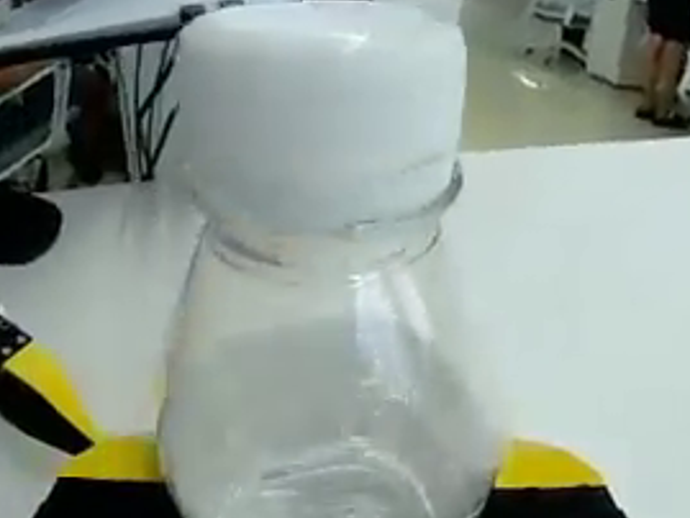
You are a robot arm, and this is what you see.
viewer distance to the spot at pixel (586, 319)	29.1 centimeters
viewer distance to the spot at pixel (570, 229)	37.6 centimeters
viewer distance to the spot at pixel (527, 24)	426.8 centimeters
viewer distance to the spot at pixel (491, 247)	35.4 centimeters
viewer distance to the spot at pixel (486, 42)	433.4 centimeters
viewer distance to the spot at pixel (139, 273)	31.7 centimeters
